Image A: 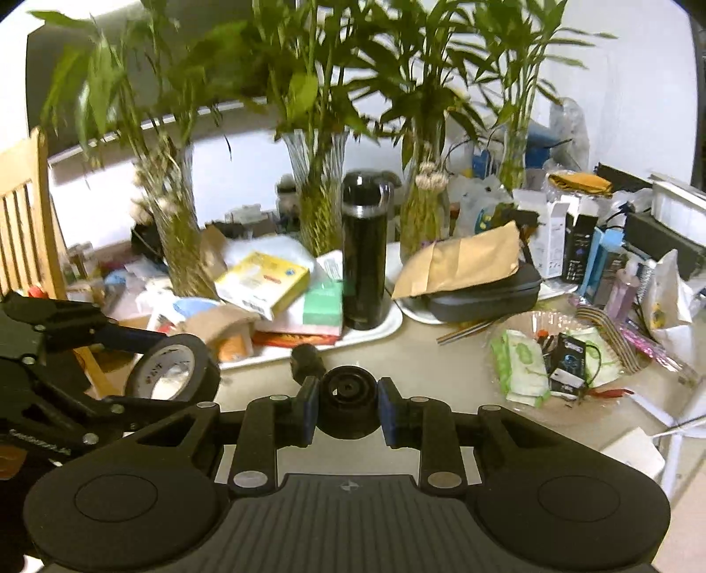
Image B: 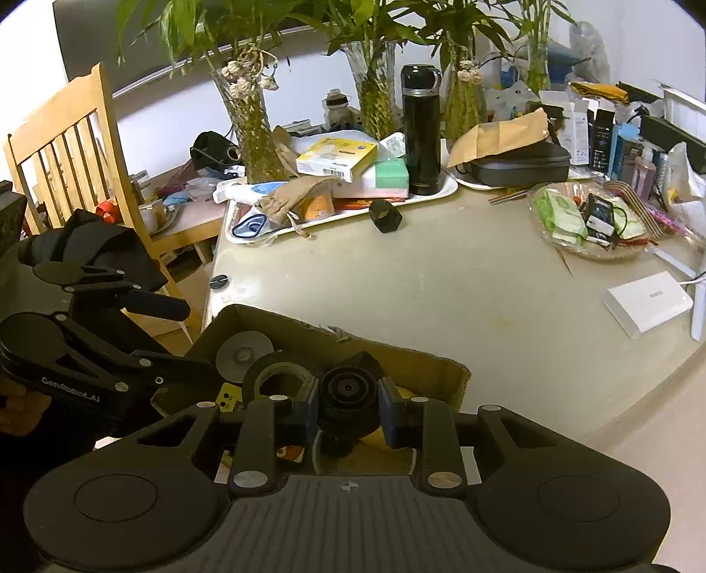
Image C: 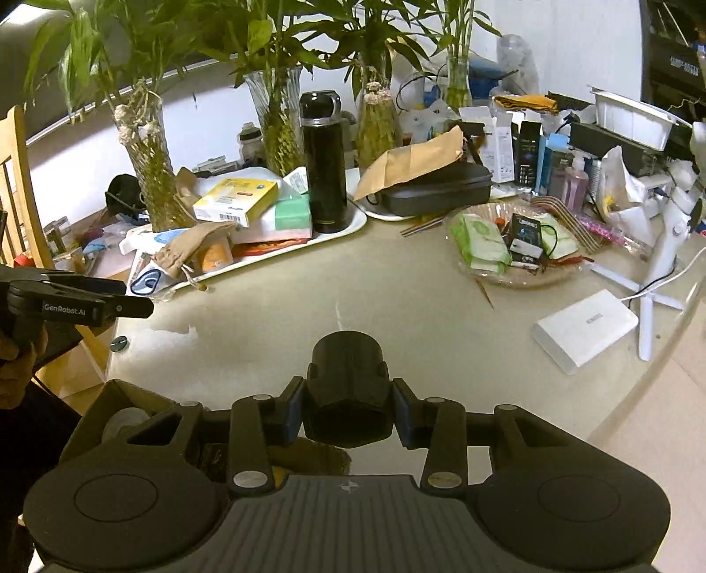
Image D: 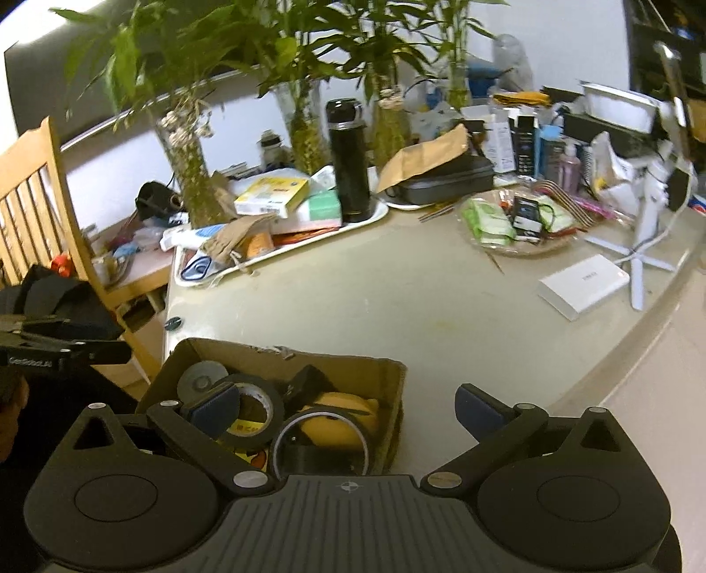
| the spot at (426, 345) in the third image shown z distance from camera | 0.36 m |
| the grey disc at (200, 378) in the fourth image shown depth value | 0.31 m |
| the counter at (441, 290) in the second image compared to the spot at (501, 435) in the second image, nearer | the spot at (501, 435) in the second image |
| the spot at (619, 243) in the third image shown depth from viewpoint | 0.44 m |
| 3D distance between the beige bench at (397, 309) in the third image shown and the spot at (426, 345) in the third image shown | 0.07 m |
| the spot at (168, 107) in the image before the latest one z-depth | 0.84 m |
